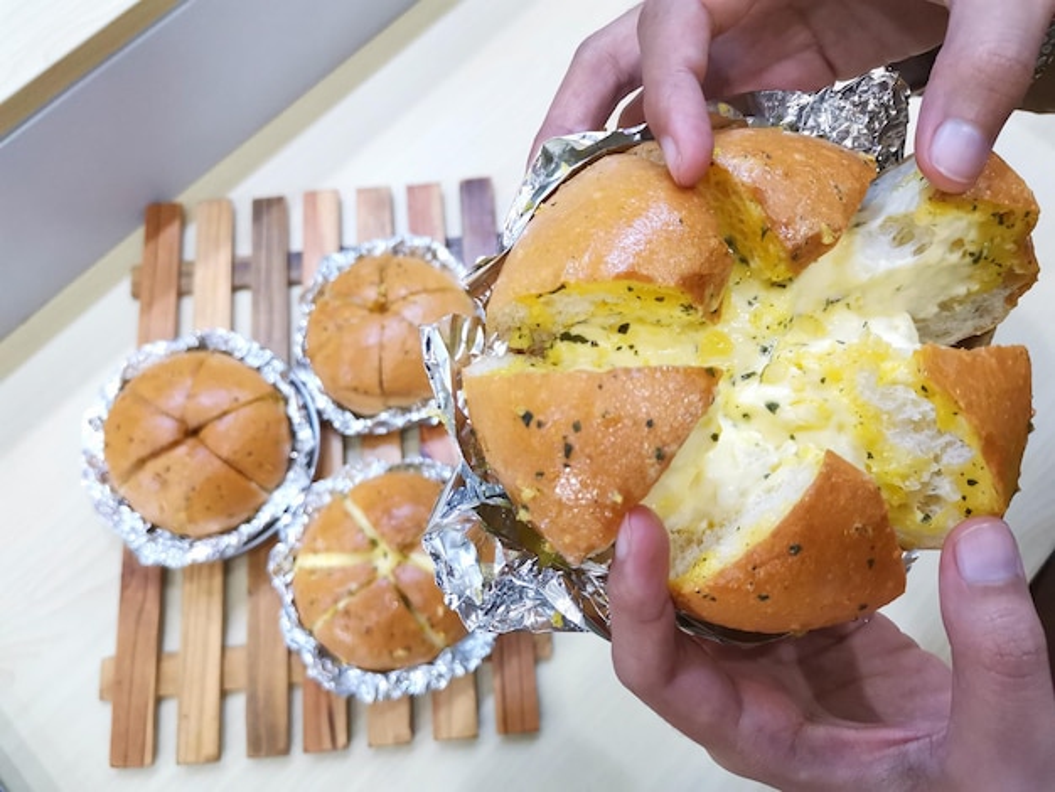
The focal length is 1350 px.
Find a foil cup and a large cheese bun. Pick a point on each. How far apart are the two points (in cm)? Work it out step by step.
Foil cup: at (477, 499), depth ≈ 33.6 cm
Large cheese bun: at (760, 371), depth ≈ 29.9 cm
Gap across the image ≈ 7.1 cm
Depth gap = 33.6 - 29.9 = 3.7 cm
Straight-line distance = sqrt(gap across the image^2 + depth gap^2) = sqrt(7.1^2 + 3.7^2) = 8.0 cm
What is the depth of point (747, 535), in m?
0.286
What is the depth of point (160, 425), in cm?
43.3
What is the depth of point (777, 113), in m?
0.354
